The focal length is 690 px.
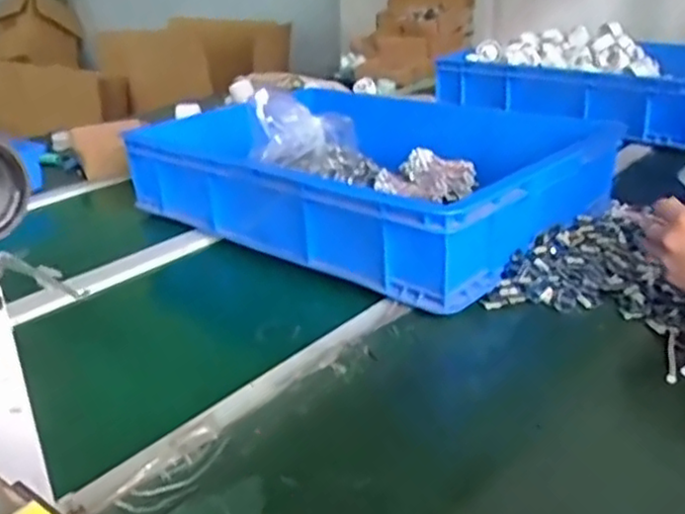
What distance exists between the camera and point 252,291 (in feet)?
3.045

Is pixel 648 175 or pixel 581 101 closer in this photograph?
pixel 648 175

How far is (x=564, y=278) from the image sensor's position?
77.2 centimetres

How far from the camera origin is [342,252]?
0.781 meters

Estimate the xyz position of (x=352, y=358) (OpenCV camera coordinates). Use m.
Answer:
(0.009, 0.093, 0.633)

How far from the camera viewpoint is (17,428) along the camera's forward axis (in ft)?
1.362

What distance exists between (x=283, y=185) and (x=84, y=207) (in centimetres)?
58.0

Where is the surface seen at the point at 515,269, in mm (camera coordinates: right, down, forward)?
(193, 14, 773)

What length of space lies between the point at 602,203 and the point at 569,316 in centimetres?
26.8

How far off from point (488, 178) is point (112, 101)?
1.922 meters

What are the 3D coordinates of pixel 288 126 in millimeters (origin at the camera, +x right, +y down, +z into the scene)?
(-76, -182, 963)

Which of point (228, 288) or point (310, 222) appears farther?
point (228, 288)

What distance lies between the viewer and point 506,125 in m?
1.071

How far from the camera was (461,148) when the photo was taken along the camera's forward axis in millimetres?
1142

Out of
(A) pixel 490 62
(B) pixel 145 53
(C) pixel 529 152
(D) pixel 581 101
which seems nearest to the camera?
(C) pixel 529 152

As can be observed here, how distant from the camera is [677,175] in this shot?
3.396 feet

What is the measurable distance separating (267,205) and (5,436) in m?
0.487

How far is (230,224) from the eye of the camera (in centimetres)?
91.6

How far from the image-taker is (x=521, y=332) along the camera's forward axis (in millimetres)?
691

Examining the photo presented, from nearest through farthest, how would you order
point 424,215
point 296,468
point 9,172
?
point 9,172 < point 296,468 < point 424,215

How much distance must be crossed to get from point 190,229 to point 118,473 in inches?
19.93

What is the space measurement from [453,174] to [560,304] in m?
0.317

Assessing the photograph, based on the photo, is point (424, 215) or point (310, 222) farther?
point (310, 222)
